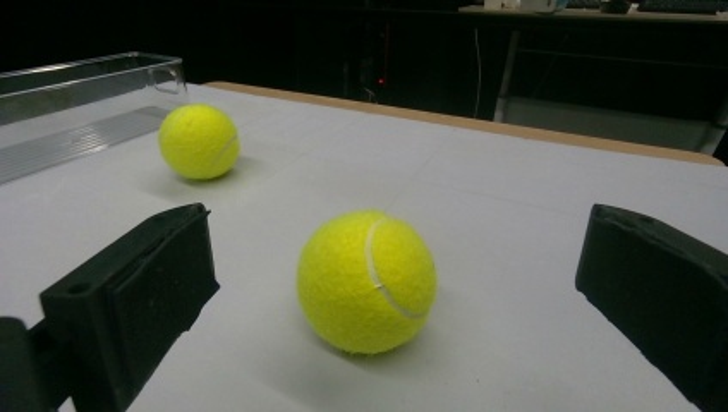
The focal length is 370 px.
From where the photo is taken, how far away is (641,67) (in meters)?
1.354

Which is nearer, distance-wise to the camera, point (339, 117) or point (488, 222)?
point (488, 222)

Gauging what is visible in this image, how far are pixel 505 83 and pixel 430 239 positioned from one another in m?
1.472

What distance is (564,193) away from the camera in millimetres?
321

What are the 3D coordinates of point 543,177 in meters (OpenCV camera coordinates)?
(0.167, -0.026, 0.345)

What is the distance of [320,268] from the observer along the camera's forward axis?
156 millimetres

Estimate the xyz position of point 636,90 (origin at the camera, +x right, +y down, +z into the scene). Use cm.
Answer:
(102.1, -43.2, 138.5)

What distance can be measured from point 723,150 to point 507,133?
1.312 meters

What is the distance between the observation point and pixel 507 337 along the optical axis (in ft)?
0.629

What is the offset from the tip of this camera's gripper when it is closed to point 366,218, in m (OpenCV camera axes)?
(-0.007, -0.001, 0.056)

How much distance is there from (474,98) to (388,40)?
1.904 feet

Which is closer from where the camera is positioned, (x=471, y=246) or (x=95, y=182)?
(x=471, y=246)

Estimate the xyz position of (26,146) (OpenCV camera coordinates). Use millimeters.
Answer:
(-306, -53, 337)

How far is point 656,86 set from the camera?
134.9cm

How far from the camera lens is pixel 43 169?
35.3cm

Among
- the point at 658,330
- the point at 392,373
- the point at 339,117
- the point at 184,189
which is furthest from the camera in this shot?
the point at 339,117

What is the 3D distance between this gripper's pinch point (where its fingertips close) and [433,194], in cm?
21.1

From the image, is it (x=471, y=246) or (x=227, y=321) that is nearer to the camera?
(x=227, y=321)

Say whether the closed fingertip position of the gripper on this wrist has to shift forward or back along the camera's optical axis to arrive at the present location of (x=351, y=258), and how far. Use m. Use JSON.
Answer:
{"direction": "forward", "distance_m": 0.040}

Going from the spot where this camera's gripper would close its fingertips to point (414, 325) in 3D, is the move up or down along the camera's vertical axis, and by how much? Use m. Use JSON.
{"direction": "down", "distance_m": 0.045}

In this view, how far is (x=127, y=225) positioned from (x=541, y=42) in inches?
63.33

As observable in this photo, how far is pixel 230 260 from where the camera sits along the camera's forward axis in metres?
0.243

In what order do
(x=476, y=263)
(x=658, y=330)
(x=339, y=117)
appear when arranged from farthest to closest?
1. (x=339, y=117)
2. (x=476, y=263)
3. (x=658, y=330)

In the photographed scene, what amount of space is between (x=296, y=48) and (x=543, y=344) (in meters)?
1.514

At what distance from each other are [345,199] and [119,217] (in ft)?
0.578

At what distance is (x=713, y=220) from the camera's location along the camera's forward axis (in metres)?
0.289

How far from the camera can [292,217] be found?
0.287 metres
